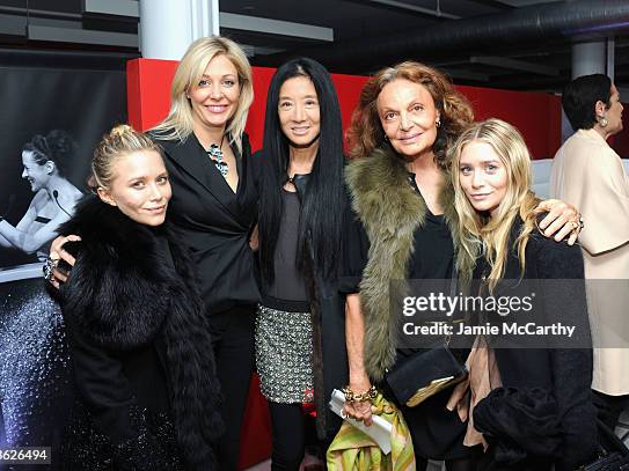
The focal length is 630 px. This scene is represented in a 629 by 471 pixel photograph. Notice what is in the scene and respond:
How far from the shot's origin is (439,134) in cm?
203

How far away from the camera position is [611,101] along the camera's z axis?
120 inches

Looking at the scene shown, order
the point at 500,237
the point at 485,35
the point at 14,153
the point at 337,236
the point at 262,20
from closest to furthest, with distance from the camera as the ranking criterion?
the point at 500,237 → the point at 337,236 → the point at 14,153 → the point at 485,35 → the point at 262,20

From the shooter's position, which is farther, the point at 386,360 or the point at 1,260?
the point at 1,260

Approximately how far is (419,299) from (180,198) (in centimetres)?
84

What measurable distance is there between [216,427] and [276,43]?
9410 mm

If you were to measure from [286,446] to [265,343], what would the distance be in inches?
14.9

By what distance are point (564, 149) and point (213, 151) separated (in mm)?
1807

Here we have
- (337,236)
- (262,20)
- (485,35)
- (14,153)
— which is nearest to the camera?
(337,236)

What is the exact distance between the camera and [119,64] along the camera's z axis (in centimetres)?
280

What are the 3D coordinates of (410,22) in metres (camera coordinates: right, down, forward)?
(1.49, -3.31, 9.73)

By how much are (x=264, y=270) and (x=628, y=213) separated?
178 cm

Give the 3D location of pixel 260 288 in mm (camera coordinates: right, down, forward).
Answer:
(-190, 187, 2205)

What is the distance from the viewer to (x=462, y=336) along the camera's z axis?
1858mm

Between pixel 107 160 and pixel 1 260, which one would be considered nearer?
pixel 107 160

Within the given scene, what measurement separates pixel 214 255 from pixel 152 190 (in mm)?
356

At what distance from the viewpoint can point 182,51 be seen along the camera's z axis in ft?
9.19

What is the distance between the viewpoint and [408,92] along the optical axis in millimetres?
1919

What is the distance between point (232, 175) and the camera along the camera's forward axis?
222 cm

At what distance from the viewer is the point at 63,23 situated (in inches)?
336

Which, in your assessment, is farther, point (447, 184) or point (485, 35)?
point (485, 35)

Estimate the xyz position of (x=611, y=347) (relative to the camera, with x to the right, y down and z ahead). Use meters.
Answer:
(1.45, 0.55, 3.05)

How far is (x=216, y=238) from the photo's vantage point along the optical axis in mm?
2119
